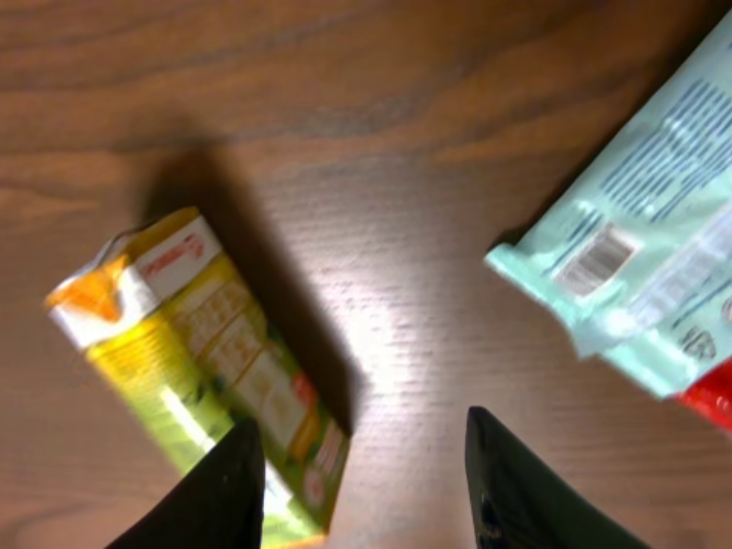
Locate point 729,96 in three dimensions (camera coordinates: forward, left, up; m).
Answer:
(0.140, -0.102, 0.050)

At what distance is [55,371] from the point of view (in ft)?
0.834

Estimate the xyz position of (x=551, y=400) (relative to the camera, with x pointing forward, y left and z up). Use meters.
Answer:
(0.213, -0.079, -0.054)

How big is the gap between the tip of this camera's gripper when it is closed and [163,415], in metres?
0.105

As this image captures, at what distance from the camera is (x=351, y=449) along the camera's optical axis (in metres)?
0.242

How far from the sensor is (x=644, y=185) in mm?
155

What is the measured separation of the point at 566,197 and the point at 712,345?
69 mm

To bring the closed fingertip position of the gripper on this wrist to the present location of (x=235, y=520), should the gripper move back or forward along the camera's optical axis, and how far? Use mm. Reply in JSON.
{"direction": "back", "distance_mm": 23}

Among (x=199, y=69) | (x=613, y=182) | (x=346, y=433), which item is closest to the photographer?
(x=613, y=182)

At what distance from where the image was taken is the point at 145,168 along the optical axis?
20.0 cm

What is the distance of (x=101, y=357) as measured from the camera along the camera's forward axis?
0.170 meters

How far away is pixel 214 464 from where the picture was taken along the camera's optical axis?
0.071 metres

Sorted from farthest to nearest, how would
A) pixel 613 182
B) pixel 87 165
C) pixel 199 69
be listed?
pixel 87 165 > pixel 199 69 > pixel 613 182

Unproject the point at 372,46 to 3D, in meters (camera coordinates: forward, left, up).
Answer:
(0.169, -0.002, 0.078)

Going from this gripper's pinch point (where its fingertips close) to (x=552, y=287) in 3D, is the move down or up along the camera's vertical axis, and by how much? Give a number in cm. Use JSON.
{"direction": "up", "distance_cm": 3.0}

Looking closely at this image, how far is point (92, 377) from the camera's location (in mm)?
251

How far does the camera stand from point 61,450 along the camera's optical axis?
0.915 feet

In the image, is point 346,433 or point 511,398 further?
point 346,433

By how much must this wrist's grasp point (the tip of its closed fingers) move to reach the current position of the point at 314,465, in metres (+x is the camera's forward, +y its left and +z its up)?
(0.110, 0.018, -0.045)

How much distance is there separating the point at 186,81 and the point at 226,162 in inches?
1.28

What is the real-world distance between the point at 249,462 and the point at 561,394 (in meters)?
0.168

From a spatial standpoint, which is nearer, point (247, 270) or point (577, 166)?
point (577, 166)

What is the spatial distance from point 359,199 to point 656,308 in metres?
0.110

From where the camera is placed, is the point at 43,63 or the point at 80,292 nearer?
the point at 80,292

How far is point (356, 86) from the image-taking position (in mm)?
174

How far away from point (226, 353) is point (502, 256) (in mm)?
109

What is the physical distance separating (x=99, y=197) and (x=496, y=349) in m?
0.181
